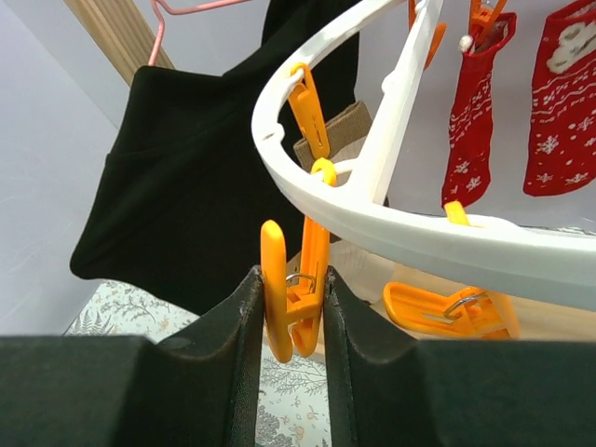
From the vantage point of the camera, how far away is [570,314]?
481mm

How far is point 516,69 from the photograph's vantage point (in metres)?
0.422

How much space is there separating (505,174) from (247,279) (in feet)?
1.773

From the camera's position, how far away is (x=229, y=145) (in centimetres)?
33.0

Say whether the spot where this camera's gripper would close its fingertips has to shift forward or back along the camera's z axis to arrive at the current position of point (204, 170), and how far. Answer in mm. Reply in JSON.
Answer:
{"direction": "forward", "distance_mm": 176}

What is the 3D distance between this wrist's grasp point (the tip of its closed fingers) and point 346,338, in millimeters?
72

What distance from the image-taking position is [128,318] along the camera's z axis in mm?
730

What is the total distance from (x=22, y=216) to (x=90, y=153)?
0.619ft

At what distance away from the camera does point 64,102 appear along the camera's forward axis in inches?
29.06

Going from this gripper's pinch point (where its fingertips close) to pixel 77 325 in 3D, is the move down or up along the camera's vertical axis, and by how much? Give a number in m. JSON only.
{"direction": "down", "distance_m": 0.186}

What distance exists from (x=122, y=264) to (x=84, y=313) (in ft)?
1.856

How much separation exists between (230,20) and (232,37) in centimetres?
2.6

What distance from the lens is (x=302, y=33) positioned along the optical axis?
0.321 metres

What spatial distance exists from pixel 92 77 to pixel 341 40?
66.6cm

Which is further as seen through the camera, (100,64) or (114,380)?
(100,64)

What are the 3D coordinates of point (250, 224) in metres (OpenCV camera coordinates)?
(-0.053, -0.003, 0.400)

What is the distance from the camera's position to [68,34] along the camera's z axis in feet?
2.136

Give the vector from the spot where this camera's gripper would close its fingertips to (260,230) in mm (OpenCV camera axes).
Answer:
(-42, -16, 265)

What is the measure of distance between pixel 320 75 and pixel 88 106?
2.063 feet

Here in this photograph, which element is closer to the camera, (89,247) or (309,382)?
(89,247)

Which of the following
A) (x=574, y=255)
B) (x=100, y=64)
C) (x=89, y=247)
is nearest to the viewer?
(x=574, y=255)

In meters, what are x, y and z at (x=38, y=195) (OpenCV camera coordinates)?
(-0.520, -0.065, 0.724)

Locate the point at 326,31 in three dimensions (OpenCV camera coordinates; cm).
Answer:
(2.0, -13.8, 25.6)

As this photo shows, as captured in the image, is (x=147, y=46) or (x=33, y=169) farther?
(x=33, y=169)

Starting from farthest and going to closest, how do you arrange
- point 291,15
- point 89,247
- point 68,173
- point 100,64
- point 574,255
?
1. point 68,173
2. point 100,64
3. point 291,15
4. point 89,247
5. point 574,255

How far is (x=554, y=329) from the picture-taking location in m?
0.477

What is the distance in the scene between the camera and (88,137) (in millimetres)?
789
